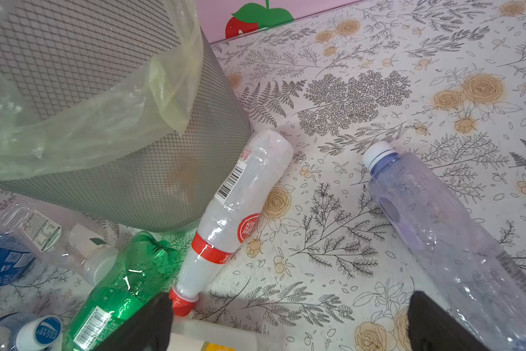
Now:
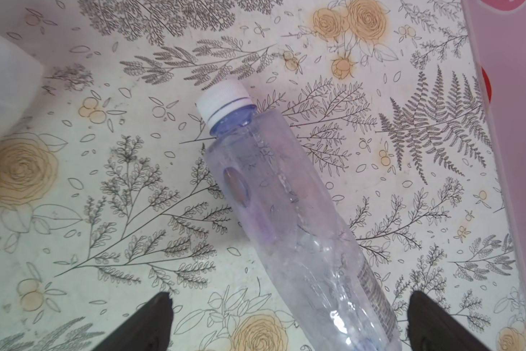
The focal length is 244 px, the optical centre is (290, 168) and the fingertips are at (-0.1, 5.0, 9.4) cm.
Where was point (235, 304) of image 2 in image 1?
[395, 293]
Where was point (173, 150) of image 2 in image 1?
[346, 189]
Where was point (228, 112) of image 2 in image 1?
[381, 158]
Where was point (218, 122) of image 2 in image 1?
[375, 165]
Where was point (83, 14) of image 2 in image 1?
[301, 128]
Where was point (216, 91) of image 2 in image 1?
[373, 148]
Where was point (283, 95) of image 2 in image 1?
[417, 150]
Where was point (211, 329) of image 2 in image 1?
[378, 308]
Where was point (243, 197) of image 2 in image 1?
[395, 216]
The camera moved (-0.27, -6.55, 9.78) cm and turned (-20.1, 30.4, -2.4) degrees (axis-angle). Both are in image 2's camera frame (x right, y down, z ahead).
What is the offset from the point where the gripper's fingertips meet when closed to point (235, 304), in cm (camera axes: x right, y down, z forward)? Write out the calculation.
In image 1: (395, 293)
Lens distortion: small
Without the rotation = (395, 293) rotated by (20.1, -30.4, 2.4) degrees = (252, 193)
Shift in y = 193 - 304 = -111 px
Pixels from centre = 193 - 168 = 25 px
Depth = (focal length × move down - pixels from centre × move ahead) / shift = (244 × (-6.55) - 25 × 9.78) / (-111) = (-1598.2 - 244.5) / (-111) = -1842.7 / (-111) = 16.6 cm
Right of the camera ≈ -3.7 cm
Down from the camera ≈ 8.6 cm
Offset = (right, down, depth) - fingertips = (-3.7, 8.6, 16.6) - (-0.1, 5.0, 9.4) = (-3.6, 3.6, 7.2) cm
Would closing now pinch that exact spot? no
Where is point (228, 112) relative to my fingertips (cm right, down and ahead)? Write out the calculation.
In image 1: (381, 158)
Lens distortion: small
Without the rotation = (381, 158) rotated by (20.1, -30.4, 2.4) degrees = (250, 69)
Shift in y = 69 - 112 = -43 px
Pixels from centre = 69 - 168 = -99 px
Depth = (focal length × move down - pixels from centre × move ahead) / shift = (244 × (-6.55) - (-99) × 9.78) / (-43) = (-1598.2 - (-968.22)) / (-43) = -629.98 / (-43) = 14.7 cm
Right of the camera ≈ -3.7 cm
Down from the camera ≈ -3.2 cm
Offset = (right, down, depth) - fingertips = (-3.7, -3.2, 14.7) - (-0.1, 5.0, 9.4) = (-3.6, -8.2, 5.3) cm
Would closing now pinch that exact spot? no
